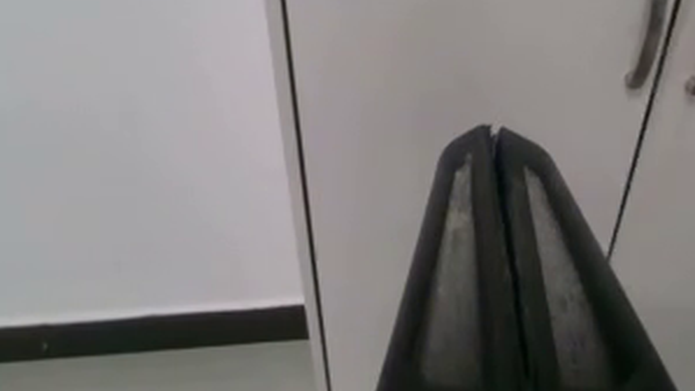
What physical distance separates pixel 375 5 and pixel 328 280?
23.8 centimetres

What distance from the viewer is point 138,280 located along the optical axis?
0.988m

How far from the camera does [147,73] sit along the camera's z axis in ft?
2.578

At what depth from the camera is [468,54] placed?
46.3 cm

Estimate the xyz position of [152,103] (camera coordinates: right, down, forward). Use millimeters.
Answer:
(-199, -96, 810)

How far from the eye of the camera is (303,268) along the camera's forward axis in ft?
1.898

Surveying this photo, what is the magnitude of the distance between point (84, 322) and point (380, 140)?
66.4 centimetres

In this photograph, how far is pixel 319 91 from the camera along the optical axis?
0.472 m

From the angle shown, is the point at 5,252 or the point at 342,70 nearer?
the point at 342,70

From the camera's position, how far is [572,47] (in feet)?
1.533

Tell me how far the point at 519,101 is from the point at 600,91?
5.6cm

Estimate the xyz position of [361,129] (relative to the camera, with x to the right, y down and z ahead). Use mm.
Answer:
(10, -44, 496)

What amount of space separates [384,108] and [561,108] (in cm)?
12.0

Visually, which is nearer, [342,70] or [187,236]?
[342,70]

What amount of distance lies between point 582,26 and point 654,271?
0.267m

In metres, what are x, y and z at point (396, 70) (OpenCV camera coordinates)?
(0.031, -0.077, 0.467)

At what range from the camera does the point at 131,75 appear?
78.7cm

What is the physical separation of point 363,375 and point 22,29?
457 mm

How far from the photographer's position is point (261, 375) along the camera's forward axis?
3.406ft

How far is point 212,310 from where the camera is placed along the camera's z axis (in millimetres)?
1033
